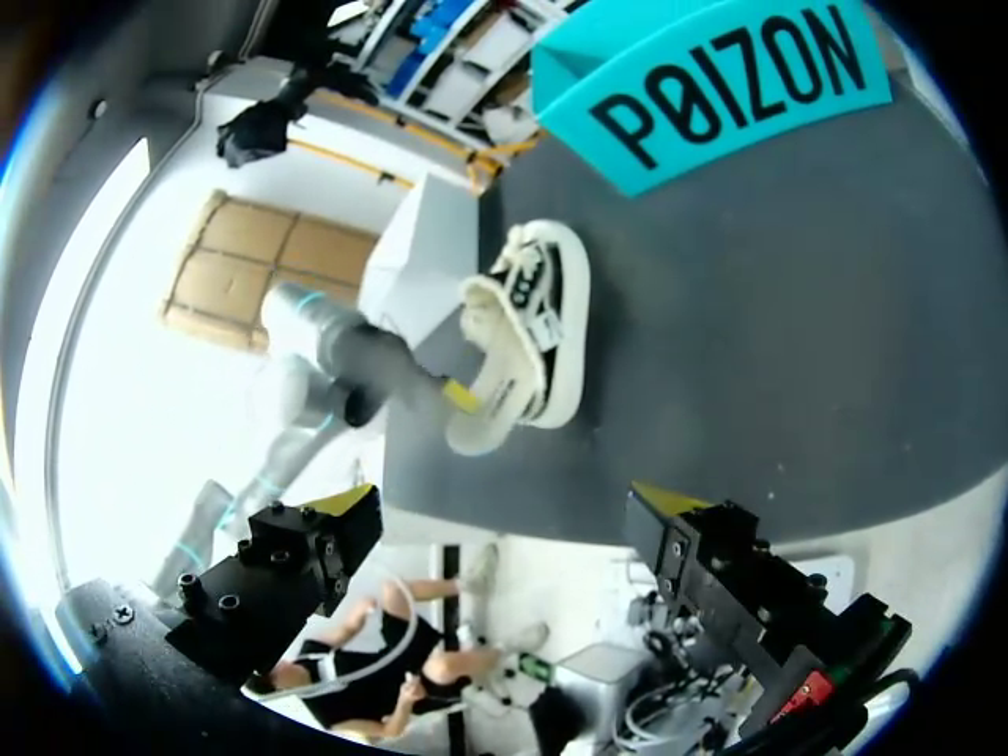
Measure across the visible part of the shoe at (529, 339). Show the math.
Actual size ≈ 13.9 cm
Opposite edges: (461, 332), (585, 346)
Apparent size = √((585 − 461)² + (346 − 332)²) = 125 px
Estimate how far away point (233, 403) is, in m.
1.156
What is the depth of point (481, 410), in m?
0.331
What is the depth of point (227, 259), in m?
1.157
